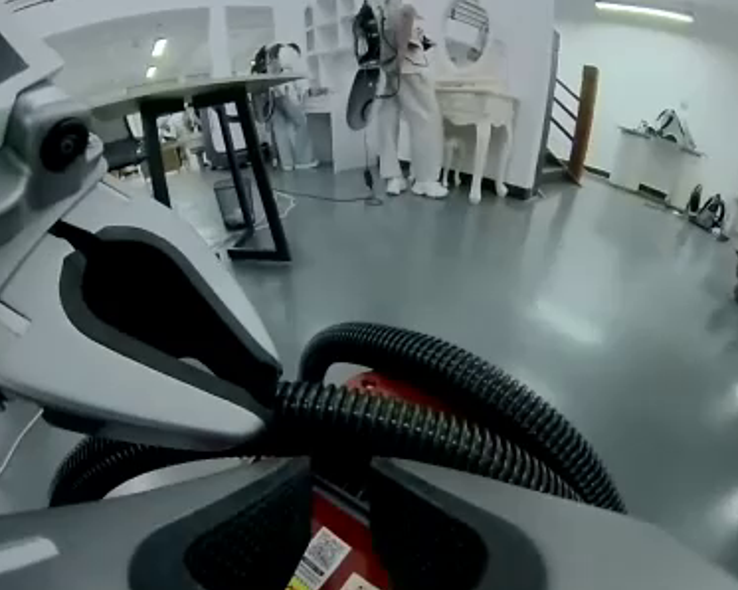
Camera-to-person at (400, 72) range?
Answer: 1750 mm.
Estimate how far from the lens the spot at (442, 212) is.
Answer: 1916 mm.
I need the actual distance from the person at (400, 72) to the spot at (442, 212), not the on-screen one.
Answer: 981 mm.
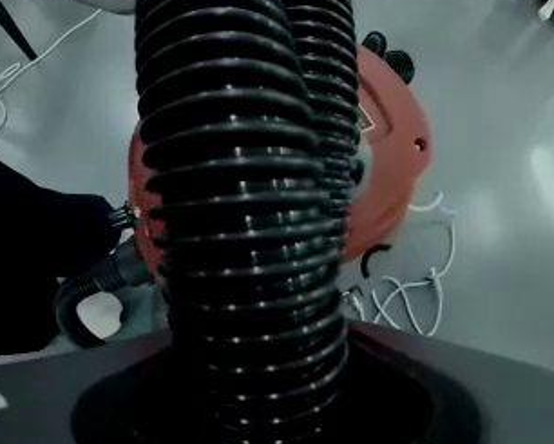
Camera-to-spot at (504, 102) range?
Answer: 818 mm.
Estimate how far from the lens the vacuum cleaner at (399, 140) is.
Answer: 212 mm.
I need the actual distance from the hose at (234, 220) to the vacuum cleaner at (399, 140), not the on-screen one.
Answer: 192 mm.
